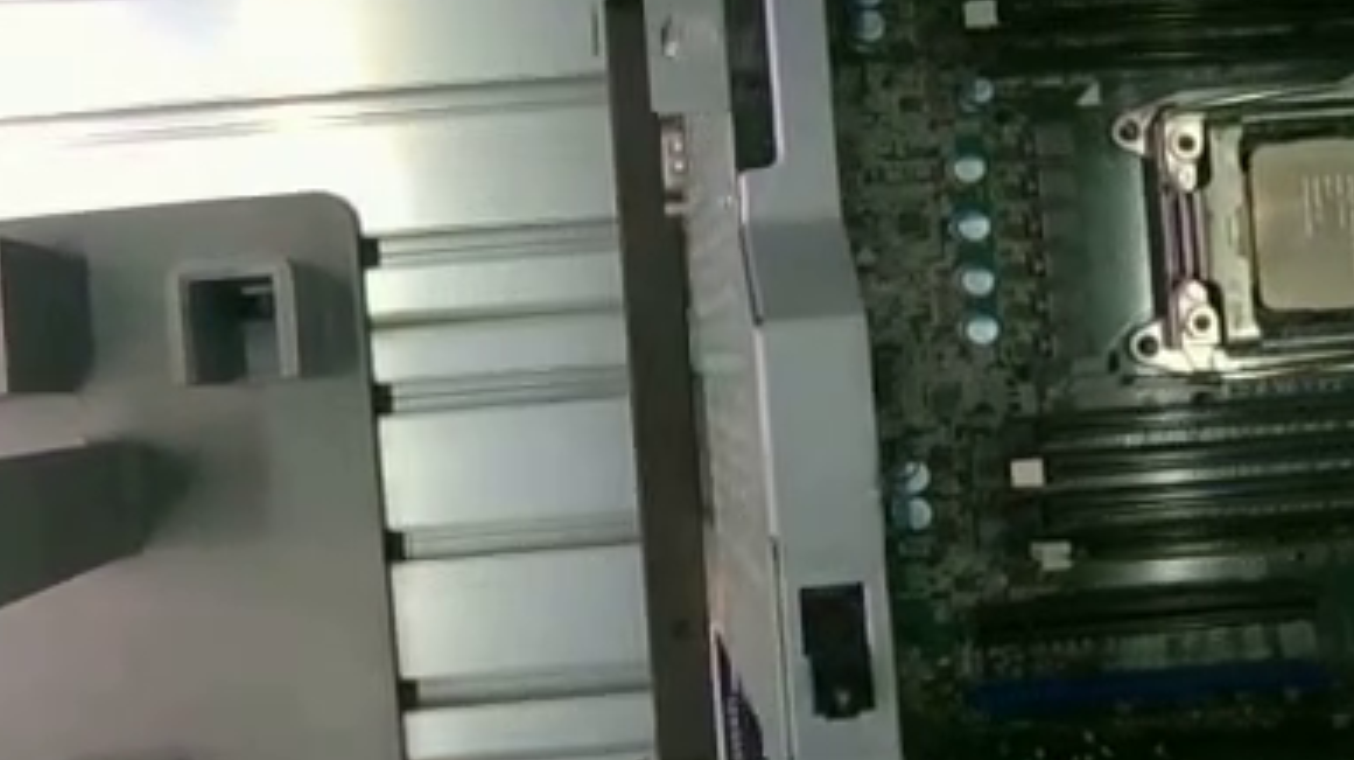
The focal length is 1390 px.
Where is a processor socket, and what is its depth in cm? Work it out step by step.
Position in the image: (1313, 208)
Edge pixels: (1299, 86), (1323, 365)
Span in the image = sqrt((1323 - 1299)**2 + (365 - 86)**2) = 280 px
Real span ~ 7.3 cm
Depth = focal length * real span / span in the image = 1390 * 7.3 / 280 = 36.2 cm
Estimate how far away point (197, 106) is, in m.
0.38
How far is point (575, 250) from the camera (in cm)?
37.5
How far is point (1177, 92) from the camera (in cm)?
36.1
